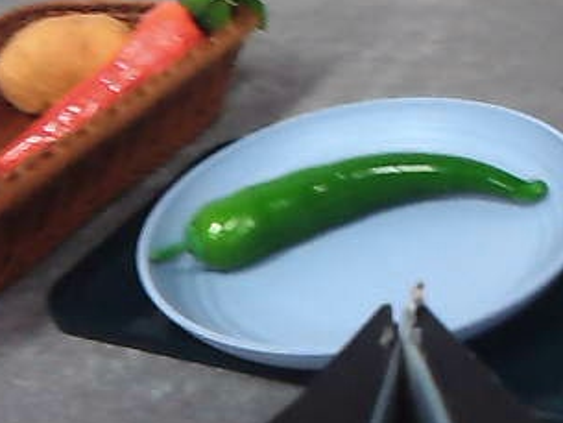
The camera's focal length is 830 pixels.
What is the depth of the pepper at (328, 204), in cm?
37.5
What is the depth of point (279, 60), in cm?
60.8
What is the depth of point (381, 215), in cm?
39.6
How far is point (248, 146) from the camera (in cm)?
42.7
